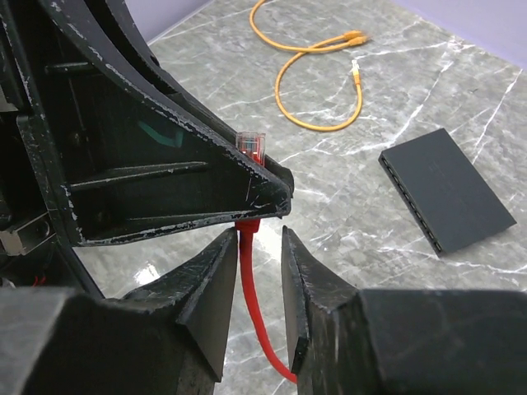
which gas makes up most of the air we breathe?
nitrogen
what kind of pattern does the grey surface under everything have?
it has a marble-like pattern with pale veins running through it.
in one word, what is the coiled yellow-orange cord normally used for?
networking
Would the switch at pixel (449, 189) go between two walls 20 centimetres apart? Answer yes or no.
yes
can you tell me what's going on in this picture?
a black gripper is holding the end of a red cable above a grey surface, with a yellow-orange cable and a flat black box lying nearby.
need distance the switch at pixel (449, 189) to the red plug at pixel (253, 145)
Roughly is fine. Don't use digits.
thirty-seven centimetres
